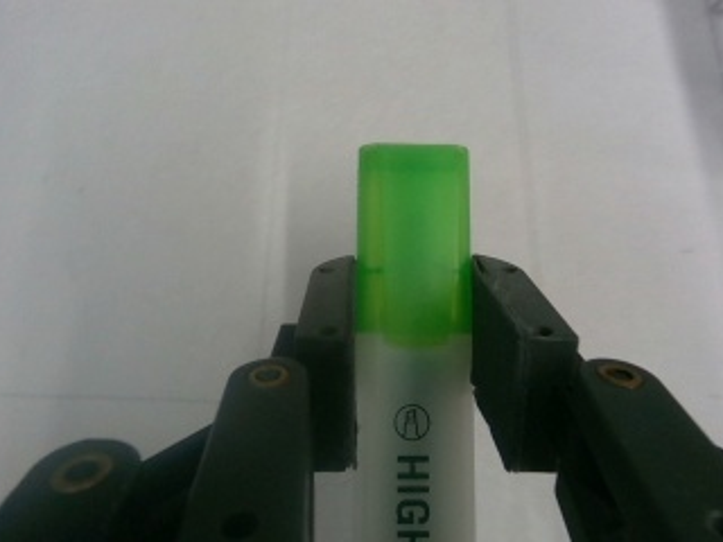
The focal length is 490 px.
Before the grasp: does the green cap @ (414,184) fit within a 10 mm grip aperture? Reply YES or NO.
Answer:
NO.
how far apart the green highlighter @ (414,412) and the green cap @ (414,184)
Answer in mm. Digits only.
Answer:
44
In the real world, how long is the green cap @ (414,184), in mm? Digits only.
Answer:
39
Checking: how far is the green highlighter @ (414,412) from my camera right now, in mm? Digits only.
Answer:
90
